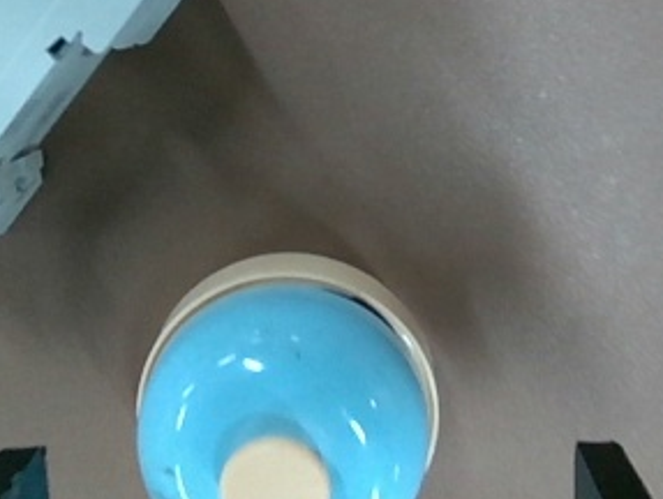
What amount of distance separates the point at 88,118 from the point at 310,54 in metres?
0.049

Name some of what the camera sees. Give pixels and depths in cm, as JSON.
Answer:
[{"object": "blue bell", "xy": [285, 444], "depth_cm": 16.6}]

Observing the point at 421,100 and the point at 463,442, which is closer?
the point at 421,100

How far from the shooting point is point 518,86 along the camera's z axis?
18.5 cm

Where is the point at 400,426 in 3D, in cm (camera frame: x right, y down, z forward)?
(1.3, 3.3, 17.5)

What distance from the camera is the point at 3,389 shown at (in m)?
0.207

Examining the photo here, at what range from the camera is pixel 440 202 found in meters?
0.193

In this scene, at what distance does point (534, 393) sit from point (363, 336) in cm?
5.0

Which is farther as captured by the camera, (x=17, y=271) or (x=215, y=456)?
(x=17, y=271)

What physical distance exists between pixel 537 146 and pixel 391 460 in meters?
0.071

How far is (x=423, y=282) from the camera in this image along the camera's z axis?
198 mm

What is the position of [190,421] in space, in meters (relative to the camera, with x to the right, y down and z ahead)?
(-0.026, 0.031, 0.172)

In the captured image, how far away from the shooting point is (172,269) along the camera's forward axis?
199 millimetres

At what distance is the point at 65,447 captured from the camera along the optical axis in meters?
0.210

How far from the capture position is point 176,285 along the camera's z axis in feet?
0.655

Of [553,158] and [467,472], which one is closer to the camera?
[553,158]

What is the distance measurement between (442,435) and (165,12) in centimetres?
11.1

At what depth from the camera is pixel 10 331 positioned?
20.3 cm
